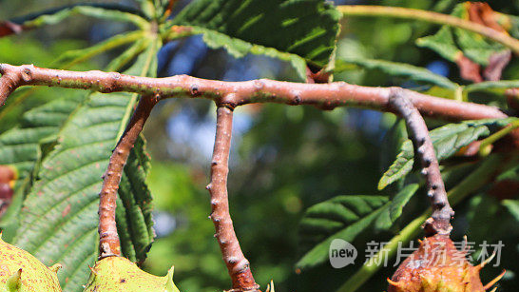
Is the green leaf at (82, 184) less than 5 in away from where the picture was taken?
No
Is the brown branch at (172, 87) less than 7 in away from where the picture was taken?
No
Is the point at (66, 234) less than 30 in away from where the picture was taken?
Yes
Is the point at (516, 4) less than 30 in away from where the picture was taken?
Yes
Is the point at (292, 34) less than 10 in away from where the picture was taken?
No
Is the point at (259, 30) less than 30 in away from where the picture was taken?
Yes
